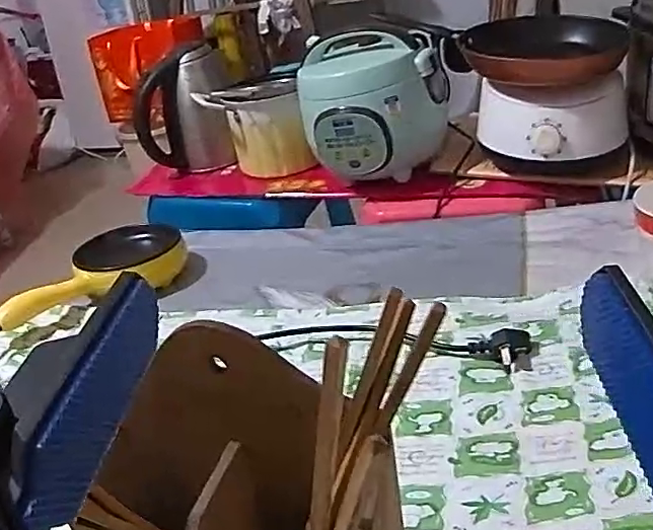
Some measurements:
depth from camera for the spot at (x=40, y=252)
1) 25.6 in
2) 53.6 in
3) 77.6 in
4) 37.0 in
3
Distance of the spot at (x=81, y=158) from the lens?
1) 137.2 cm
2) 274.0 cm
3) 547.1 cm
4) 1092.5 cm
2
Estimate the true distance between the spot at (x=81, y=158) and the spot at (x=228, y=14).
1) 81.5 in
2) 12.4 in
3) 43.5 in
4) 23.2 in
3
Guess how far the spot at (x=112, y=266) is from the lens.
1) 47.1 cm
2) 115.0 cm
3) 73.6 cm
3
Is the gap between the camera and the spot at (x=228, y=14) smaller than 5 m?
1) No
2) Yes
2
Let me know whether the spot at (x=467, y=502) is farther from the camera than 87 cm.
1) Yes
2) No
2
